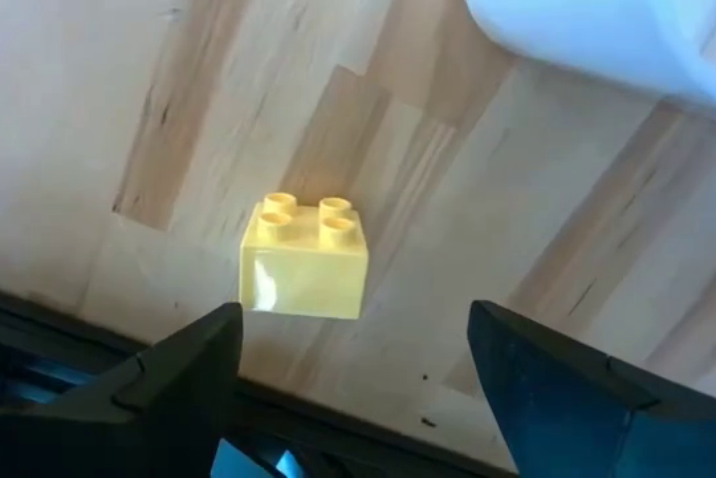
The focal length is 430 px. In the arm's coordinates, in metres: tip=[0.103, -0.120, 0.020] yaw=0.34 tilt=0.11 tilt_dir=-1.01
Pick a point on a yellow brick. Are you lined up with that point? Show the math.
Yellow brick: at (305, 259)
Going straight down, the gripper lands at: (359, 313)
Offset right in the image ~ -0.014 m
Offset up in the image ~ 0.015 m
Image right, in the arm's axes = (cos(yaw), sin(yaw)) = (cos(0.34), sin(0.34)) = (0.943, 0.333)
Image up, in the arm's axes = (-sin(yaw), cos(yaw)) = (-0.333, 0.943)
Move = offset right * image right + offset up * image up = -0.014 * (0.943, 0.333) + 0.015 * (-0.333, 0.943) = (-0.018, 0.009) m
New position = tip + move = (0.103, -0.120) + (-0.018, 0.009) = (0.085, -0.111) m
Distance to move = sqrt((-0.018)**2 + 0.009**2) = 0.02012 m
Lined up (within 0.02 m)? 0.02012 >= 0.02, so no
